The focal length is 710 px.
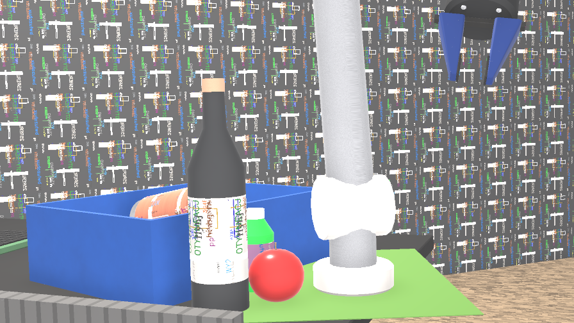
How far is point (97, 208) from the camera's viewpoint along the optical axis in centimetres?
120.5

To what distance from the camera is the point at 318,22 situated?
40.28 inches

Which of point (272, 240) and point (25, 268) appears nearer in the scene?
point (272, 240)

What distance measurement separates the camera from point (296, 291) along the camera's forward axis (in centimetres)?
94.5

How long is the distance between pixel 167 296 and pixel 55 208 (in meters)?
0.246

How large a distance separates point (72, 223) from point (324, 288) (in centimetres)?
37.7

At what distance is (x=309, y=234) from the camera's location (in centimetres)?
118.5

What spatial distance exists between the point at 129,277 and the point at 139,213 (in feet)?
0.879

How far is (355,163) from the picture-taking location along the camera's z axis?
3.248ft

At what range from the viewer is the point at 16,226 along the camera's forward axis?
167.0 cm

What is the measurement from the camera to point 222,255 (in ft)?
2.943

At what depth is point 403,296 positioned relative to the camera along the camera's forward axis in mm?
968

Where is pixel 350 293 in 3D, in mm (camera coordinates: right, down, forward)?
(87, 181, 970)

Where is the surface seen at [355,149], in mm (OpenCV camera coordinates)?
(97, -18, 993)

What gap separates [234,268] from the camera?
90.5 cm

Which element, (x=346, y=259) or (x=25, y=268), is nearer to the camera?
(x=346, y=259)

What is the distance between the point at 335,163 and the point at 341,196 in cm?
5.3

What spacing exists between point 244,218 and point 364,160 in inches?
7.77

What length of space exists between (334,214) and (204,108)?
0.228 m

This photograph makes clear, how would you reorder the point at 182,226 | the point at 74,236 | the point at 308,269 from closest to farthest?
the point at 182,226
the point at 74,236
the point at 308,269

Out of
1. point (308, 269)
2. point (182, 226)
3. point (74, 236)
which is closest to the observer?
point (182, 226)

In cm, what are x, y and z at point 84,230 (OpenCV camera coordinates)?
(-28.9, 9.9, 101.3)
